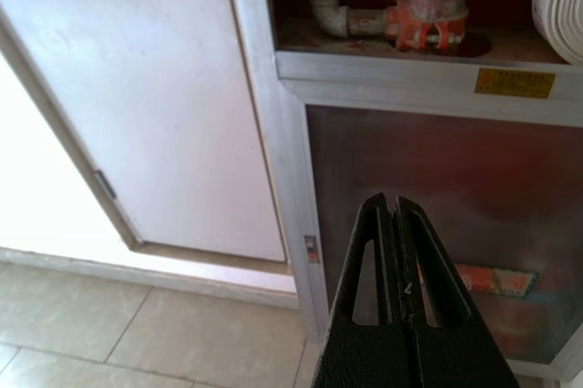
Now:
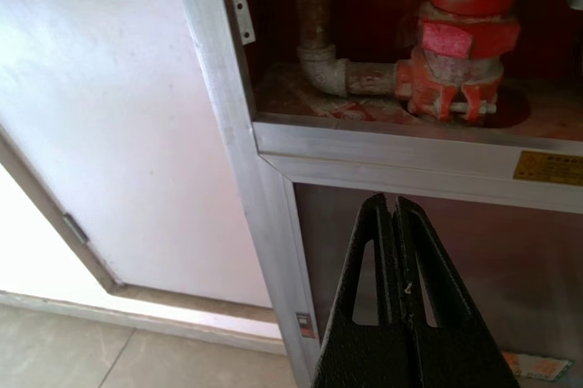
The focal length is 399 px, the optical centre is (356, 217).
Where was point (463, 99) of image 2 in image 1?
[436, 32]
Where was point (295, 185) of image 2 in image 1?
[307, 107]
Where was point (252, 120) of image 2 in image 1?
[275, 49]
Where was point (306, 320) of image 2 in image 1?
[313, 244]
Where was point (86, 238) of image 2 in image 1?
[113, 195]
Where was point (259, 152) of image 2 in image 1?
[279, 78]
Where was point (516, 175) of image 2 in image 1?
[476, 89]
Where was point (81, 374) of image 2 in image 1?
[105, 324]
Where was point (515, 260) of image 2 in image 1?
[482, 170]
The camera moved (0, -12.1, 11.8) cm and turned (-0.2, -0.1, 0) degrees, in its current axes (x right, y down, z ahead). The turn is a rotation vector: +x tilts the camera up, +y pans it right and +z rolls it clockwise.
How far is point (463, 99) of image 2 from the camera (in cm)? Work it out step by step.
Same point in image 1: (436, 32)
Lens distortion: small
Without the rotation = (436, 32) rotated by (0.2, 0.1, 0) degrees = (437, 30)
Parallax in y = 30 - 99 = -69 px
Pixels from centre = 30 - 217 = -187 px
Depth = (focal length * move down - pixels from centre * move ahead) / parallax = (399 * (-12.1) - (-187) * 11.8) / (-69) = (-4827.9 - (-2206.6)) / (-69) = -2621.3 / (-69) = 38.0 cm
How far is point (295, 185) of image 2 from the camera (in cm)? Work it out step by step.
Same point in image 1: (307, 107)
Lens distortion: small
Without the rotation = (307, 107) rotated by (0.2, 0.1, 0) degrees = (308, 106)
Parallax in y = 106 - 185 = -79 px
Pixels from centre = 106 - 217 = -111 px
Depth = (focal length * move down - pixels from centre * move ahead) / parallax = (399 * (-12.1) - (-111) * 11.8) / (-79) = (-4827.9 - (-1309.8)) / (-79) = -3518.1 / (-79) = 44.5 cm
